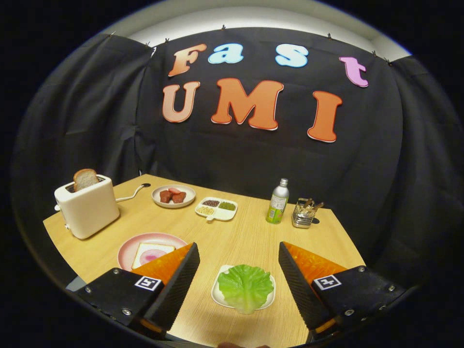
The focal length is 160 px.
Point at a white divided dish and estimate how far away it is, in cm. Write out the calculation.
Location: (216, 209)
Endpoints: (196, 207), (235, 212)
Apparent size = sqrt((235 - 196)^2 + (212 - 207)^2) = 39 px
Actual size: about 16.6 cm
Depth = focal length * actual size / apparent size = 160 * 16.6 / 39 = 68.1 cm
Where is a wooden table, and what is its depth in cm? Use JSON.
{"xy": [226, 241], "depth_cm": 46.3}
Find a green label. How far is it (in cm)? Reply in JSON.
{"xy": [277, 202], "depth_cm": 56.5}
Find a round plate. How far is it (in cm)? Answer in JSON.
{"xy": [173, 196], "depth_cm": 68.7}
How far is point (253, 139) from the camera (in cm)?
81.9
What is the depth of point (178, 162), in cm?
103.0
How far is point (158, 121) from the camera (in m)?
0.981
